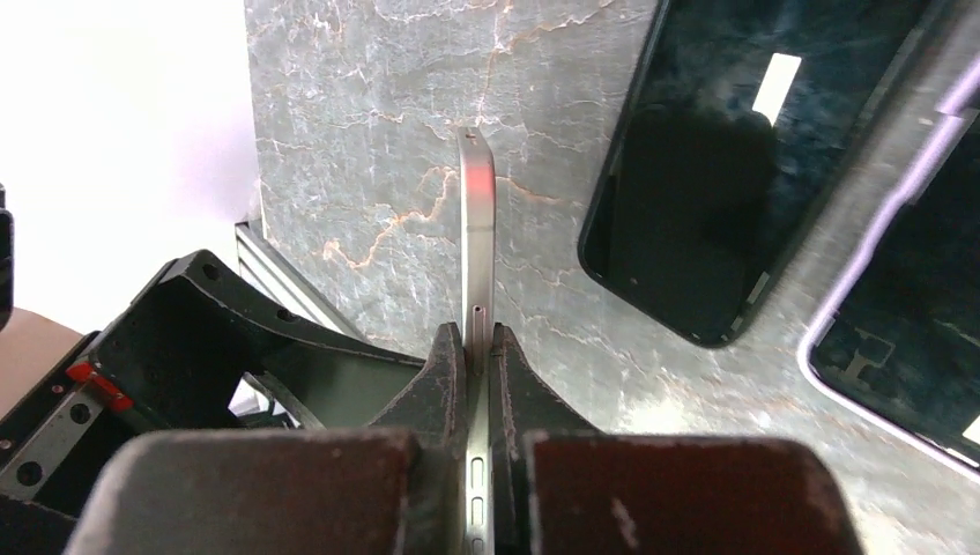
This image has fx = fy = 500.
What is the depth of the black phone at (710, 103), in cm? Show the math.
Actual size ≈ 7.5 cm
Edge pixels: (640, 59), (834, 182)
Apparent size = sqrt((834 - 640)^2 + (182 - 59)^2) = 230 px
Distance = focal length * actual size / apparent size = 500 * 7.5 / 230 = 16.3 cm
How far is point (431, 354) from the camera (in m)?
0.12
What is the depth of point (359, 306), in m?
0.41
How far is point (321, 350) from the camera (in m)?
0.19
